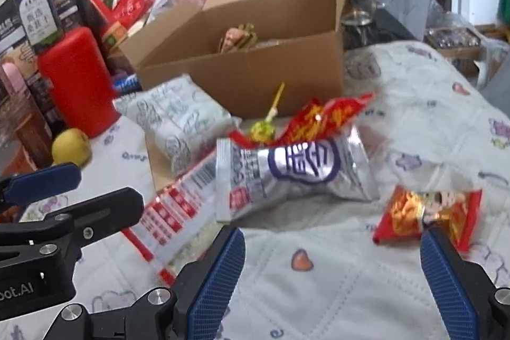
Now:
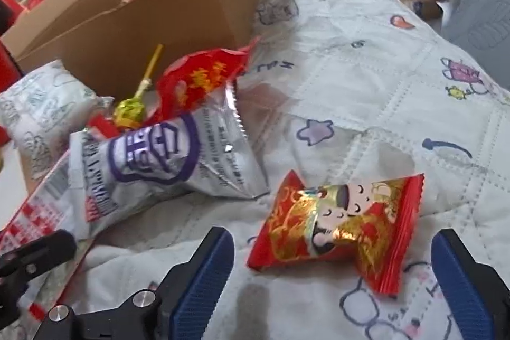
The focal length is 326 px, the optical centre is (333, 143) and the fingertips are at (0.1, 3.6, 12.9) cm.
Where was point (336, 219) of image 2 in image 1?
[436, 208]
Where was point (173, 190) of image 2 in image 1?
[307, 191]
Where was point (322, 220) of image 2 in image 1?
[428, 208]
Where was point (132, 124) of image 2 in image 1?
[266, 140]
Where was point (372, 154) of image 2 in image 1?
[447, 178]
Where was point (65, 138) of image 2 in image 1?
[204, 145]
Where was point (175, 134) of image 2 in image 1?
[325, 152]
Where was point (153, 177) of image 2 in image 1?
[301, 179]
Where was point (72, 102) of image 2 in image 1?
[212, 117]
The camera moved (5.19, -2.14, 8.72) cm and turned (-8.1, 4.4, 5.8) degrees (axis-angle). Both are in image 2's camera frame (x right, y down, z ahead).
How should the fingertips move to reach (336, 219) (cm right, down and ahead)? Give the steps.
Same point in image 1: (436, 208)
Lens distortion: too large to triangulate
Depth by eye ~ 12.1 cm
Right of the camera = (x - centre x) * depth / focal length = (336 - 333) * 12.1 / 326 = 0.1 cm
Down from the camera = (y - centre y) * depth / focal length = (219 - 143) * 12.1 / 326 = 2.8 cm
From the fingertips = (right, down, depth) - fingertips = (0.1, 2.8, 12.1) - (0.1, 3.6, 12.9) = (0.0, -0.8, -0.8) cm
Between the fingers? yes
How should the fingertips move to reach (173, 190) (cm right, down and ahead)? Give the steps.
Same point in image 1: (307, 191)
Lens distortion: too large to triangulate
Depth by eye ~ 16.0 cm
Right of the camera ~ -8.6 cm
Down from the camera ~ 2.6 cm
From the fingertips = (right, down, depth) - fingertips = (-8.6, 2.6, 16.0) - (0.1, 3.6, 12.9) = (-8.7, -1.0, 3.1) cm
Between the fingers? no
